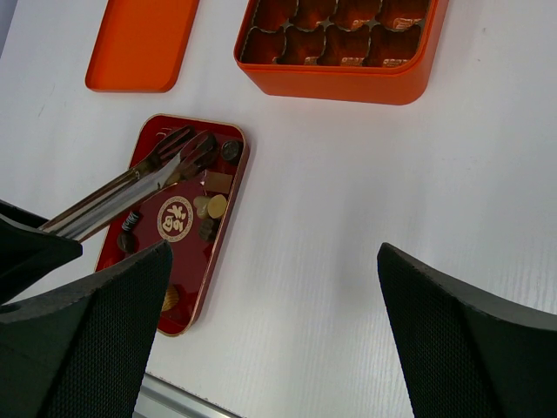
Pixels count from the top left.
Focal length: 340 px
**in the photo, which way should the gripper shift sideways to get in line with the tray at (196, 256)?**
left

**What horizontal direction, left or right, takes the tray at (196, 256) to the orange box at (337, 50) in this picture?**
right

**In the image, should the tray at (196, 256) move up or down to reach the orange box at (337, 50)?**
up

